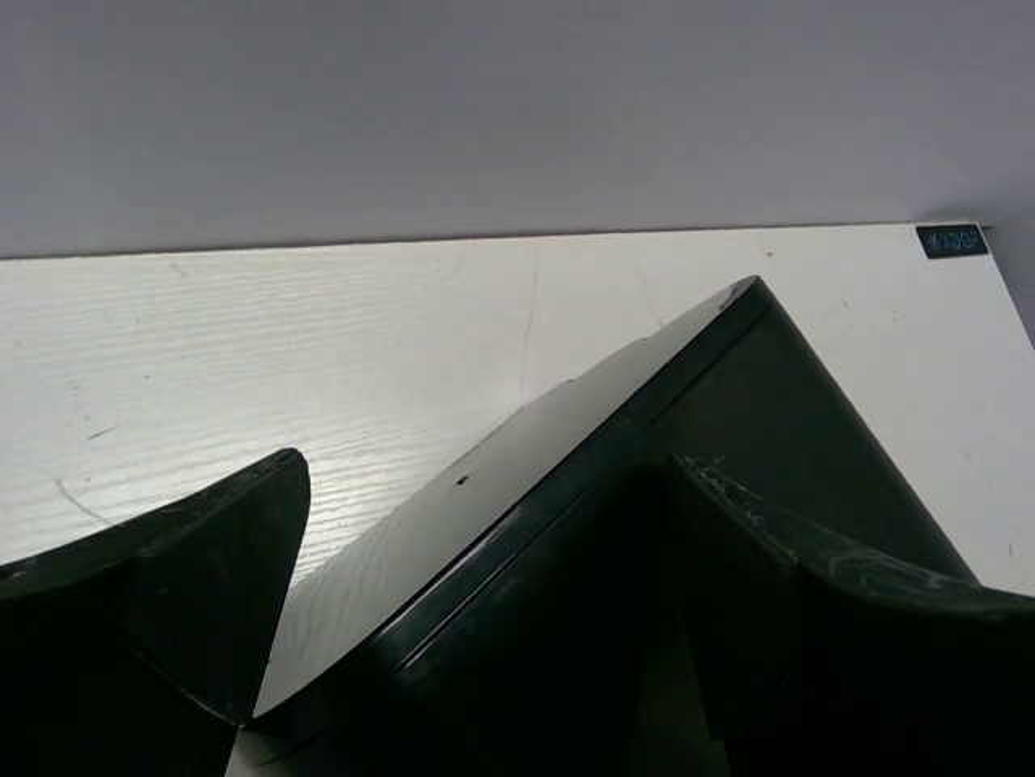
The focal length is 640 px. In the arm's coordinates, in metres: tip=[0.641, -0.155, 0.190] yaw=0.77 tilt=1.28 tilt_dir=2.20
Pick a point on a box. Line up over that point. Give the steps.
Box: at (647, 486)
Spot straight below the gripper: (343, 546)
Gap right in the image ≈ 0.033 m
Gap up in the image ≈ -0.006 m, ignoring height (the point only appears above the landing spot because of the viewpoint)
Image right, in the arm's axes = (cos(yaw), sin(yaw)) = (cos(0.77), sin(0.77)) = (0.718, 0.696)
Image up, in the arm's axes = (-sin(yaw), cos(yaw)) = (-0.696, 0.718)
Move = gap right × image right + gap up × image up = 0.033 × (0.718, 0.696) + (-0.006) × (-0.696, 0.718) = (0.028, 0.019) m
Goal = tip + move = (0.641, -0.155) + (0.028, 0.019) = (0.669, -0.136) m
Length of the move = √(0.028² + 0.019²) = 0.034 m
Already lined up (within 0.02 m)? 0.034 ≥ 0.02, so no
